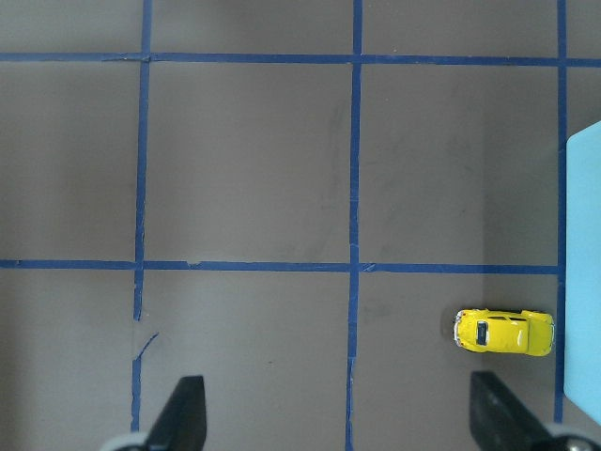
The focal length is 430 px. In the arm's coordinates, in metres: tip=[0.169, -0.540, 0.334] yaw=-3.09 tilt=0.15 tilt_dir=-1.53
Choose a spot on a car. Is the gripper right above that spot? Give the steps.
Car: pixel (481, 331)
Spot straight below the gripper: (314, 292)
Offset right in the picture: about 0.178 m
Offset up in the picture: about -0.041 m
Picture right, in the arm's axes = (cos(yaw), sin(yaw)) = (cos(-3.09), sin(-3.09)) = (-0.999, -0.052)
Picture up, in the arm's axes = (-sin(yaw), cos(yaw)) = (0.052, -0.999)
Move = offset right * picture right + offset up * picture up = 0.178 * (-0.999, -0.052) + (-0.041) * (0.052, -0.999) = (-0.180, 0.032) m
New position = tip + move = (0.169, -0.540) + (-0.180, 0.032) = (-0.011, -0.508) m
Distance to move = sqrt((-0.180)^2 + 0.032^2) = 0.183 m
Lined up (within 0.02 m)? 0.183 >= 0.02, so no
